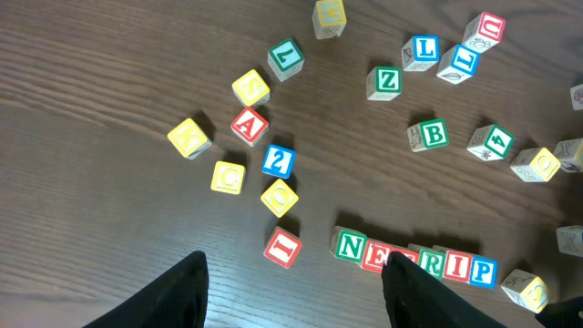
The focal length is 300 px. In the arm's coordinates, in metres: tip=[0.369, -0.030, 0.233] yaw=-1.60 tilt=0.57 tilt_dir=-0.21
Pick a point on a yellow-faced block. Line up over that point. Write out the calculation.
Yellow-faced block: at (280, 199)
Going straight down, the gripper lands at: (267, 216)
Gap right in the image ≈ 0.011 m
Gap up in the image ≈ 0.020 m
Image right, in the arm's axes = (cos(yaw), sin(yaw)) = (cos(-1.60), sin(-1.60)) = (-0.029, -1.000)
Image up, in the arm's axes = (-sin(yaw), cos(yaw)) = (1.000, -0.029)
Move = gap right · image right + gap up · image up = 0.011 · (-0.029, -1.000) + 0.020 · (1.000, -0.029) = (0.020, -0.012) m
Target = tip + move = (0.369, -0.030) + (0.020, -0.012) = (0.389, -0.042) m
Distance to move = √(0.020² + (-0.012)²) = 0.023 m
Lined up already (within 0.02 m)? 0.023 ≥ 0.02, so no
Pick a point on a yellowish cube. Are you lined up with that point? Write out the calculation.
Yellowish cube: at (189, 139)
Going straight down, the gripper lands at: (267, 216)
Gap right in the image ≈ -0.083 m
Gap up in the image ≈ 0.079 m
Image right, in the arm's axes = (cos(yaw), sin(yaw)) = (cos(-1.60), sin(-1.60)) = (-0.029, -1.000)
Image up, in the arm's axes = (-sin(yaw), cos(yaw)) = (1.000, -0.029)
Move = gap right · image right + gap up · image up = -0.083 · (-0.029, -1.000) + 0.079 · (1.000, -0.029) = (0.081, 0.081) m
Target = tip + move = (0.369, -0.030) + (0.081, 0.081) = (0.450, 0.051) m
Distance to move = √(0.081² + 0.081²) = 0.115 m
Lined up (within 0.02 m)? 0.115 ≥ 0.02, so no
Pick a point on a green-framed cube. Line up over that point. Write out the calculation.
Green-framed cube: at (284, 55)
Going straight down, the gripper lands at: (267, 216)
Gap right in the image ≈ 0.013 m
Gap up in the image ≈ 0.174 m
Image right, in the arm's axes = (cos(yaw), sin(yaw)) = (cos(-1.60), sin(-1.60)) = (-0.029, -1.000)
Image up, in the arm's axes = (-sin(yaw), cos(yaw)) = (1.000, -0.029)
Move = gap right · image right + gap up · image up = 0.013 · (-0.029, -1.000) + 0.174 · (1.000, -0.029) = (0.174, -0.018) m
Target = tip + move = (0.369, -0.030) + (0.174, -0.018) = (0.543, -0.048) m
Distance to move = √(0.174² + (-0.018)²) = 0.175 m
Lined up already (within 0.02 m)? 0.175 ≥ 0.02, so no
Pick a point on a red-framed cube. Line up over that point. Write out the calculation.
Red-framed cube: at (250, 126)
Going straight down, the gripper lands at: (267, 216)
Gap right in the image ≈ -0.022 m
Gap up in the image ≈ 0.095 m
Image right, in the arm's axes = (cos(yaw), sin(yaw)) = (cos(-1.60), sin(-1.60)) = (-0.029, -1.000)
Image up, in the arm's axes = (-sin(yaw), cos(yaw)) = (1.000, -0.029)
Move = gap right · image right + gap up · image up = -0.022 · (-0.029, -1.000) + 0.095 · (1.000, -0.029) = (0.096, 0.019) m
Target = tip + move = (0.369, -0.030) + (0.096, 0.019) = (0.465, -0.011) m
Distance to move = √(0.096² + 0.019²) = 0.098 m
Lined up already (within 0.02 m)? 0.098 ≥ 0.02, so no
